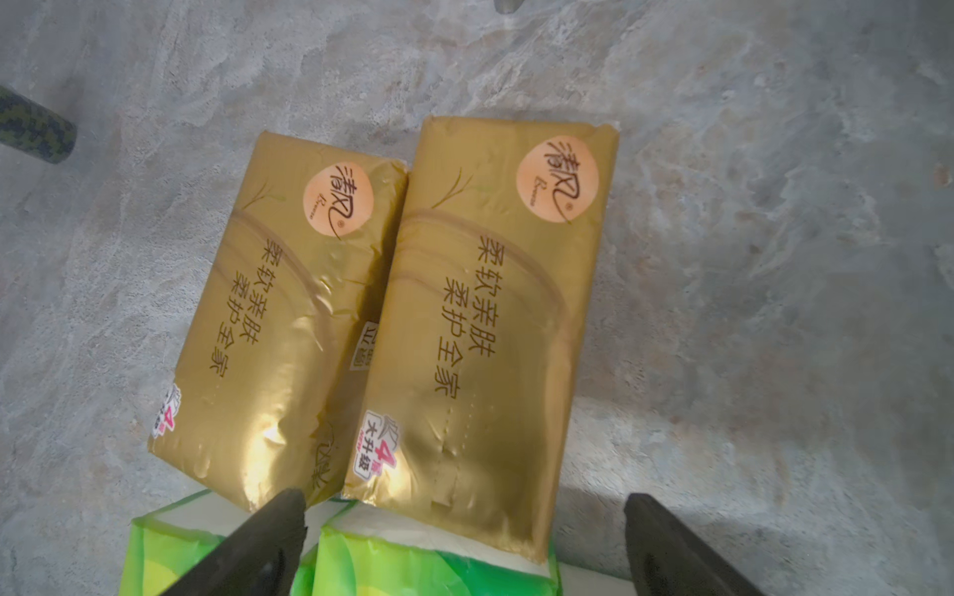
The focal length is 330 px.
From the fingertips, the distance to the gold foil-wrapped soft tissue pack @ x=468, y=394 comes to 0.037 m.
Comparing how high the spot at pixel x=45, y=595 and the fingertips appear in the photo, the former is lower.
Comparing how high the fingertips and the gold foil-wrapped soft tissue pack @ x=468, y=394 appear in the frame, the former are lower.
